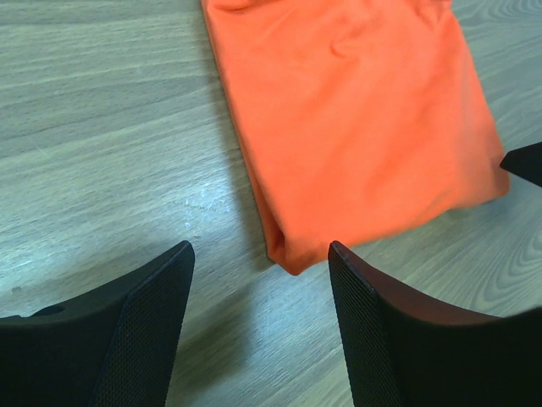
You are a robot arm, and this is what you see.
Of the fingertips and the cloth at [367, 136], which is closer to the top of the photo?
The cloth at [367, 136].

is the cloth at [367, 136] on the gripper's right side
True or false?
True.

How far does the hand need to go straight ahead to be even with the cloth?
9.0 centimetres.

